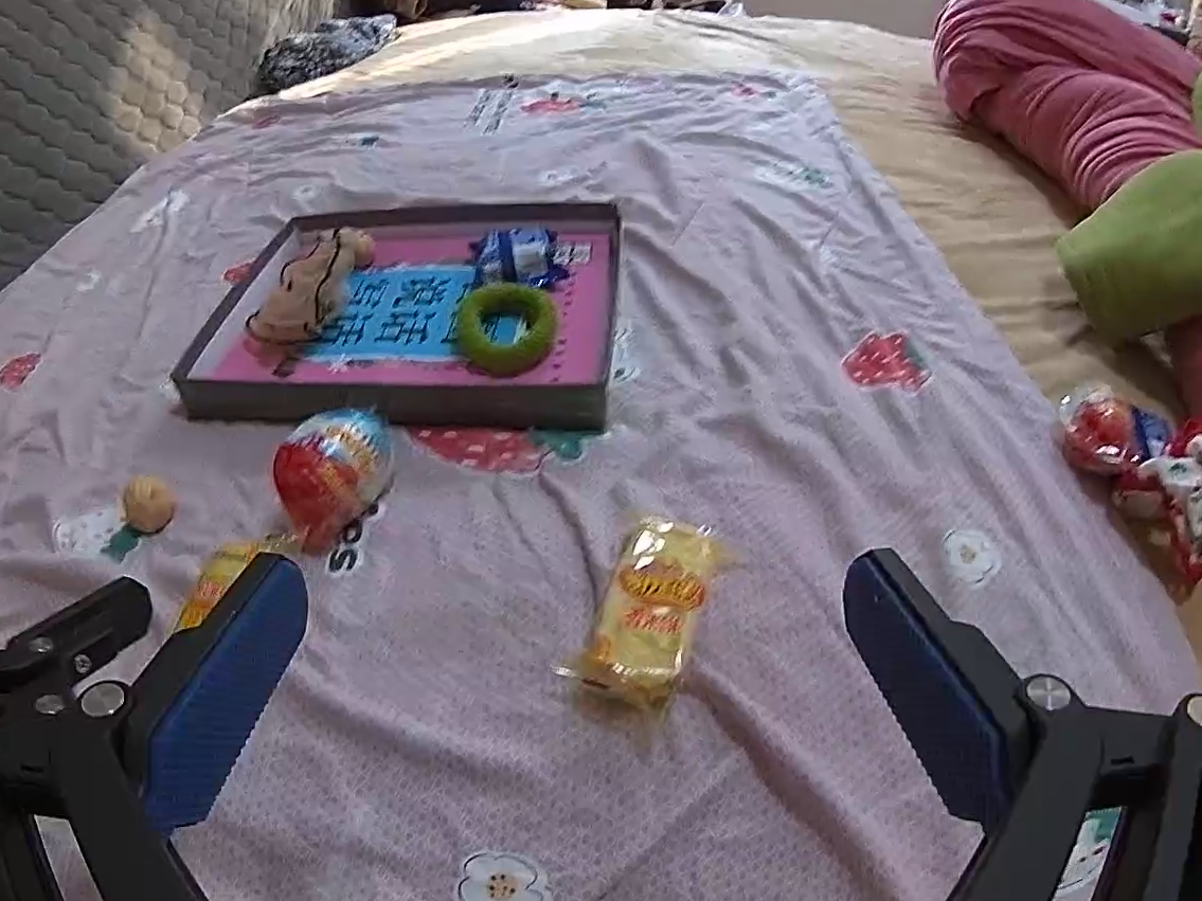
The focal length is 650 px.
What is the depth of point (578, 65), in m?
1.059
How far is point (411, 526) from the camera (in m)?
0.321
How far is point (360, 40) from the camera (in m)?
1.285
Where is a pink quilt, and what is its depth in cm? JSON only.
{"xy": [1029, 36], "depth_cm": 61.9}
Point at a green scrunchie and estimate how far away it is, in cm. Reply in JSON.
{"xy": [500, 300], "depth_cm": 45.4}
